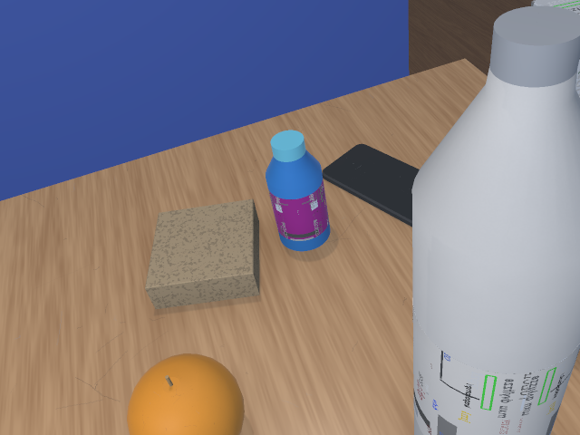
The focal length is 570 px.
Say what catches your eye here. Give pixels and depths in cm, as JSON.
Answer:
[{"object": "phone", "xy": [375, 179], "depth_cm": 61.6}, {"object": "box", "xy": [205, 255], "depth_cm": 53.7}, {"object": "bottle", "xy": [502, 241], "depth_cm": 22.2}]

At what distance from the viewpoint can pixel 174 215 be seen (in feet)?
1.923

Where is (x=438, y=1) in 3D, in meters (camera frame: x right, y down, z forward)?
(0.645, -0.940, 2.479)

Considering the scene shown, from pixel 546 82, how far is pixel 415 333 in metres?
0.165

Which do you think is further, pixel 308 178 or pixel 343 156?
pixel 343 156

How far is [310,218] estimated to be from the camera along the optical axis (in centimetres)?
53.9

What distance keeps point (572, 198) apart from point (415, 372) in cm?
16.9

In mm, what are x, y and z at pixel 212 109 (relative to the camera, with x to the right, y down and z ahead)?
(-128, -179, 942)

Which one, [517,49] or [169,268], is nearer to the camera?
[517,49]

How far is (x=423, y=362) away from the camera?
1.042 ft

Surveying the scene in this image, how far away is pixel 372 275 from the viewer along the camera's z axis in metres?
0.531

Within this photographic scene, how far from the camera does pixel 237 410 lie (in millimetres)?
401

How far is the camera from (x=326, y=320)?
1.648 feet

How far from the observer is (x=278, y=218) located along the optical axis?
550mm

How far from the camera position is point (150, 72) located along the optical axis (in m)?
0.870

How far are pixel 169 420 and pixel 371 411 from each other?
0.504ft

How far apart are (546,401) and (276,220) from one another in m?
0.312

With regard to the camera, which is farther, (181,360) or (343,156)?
(343,156)
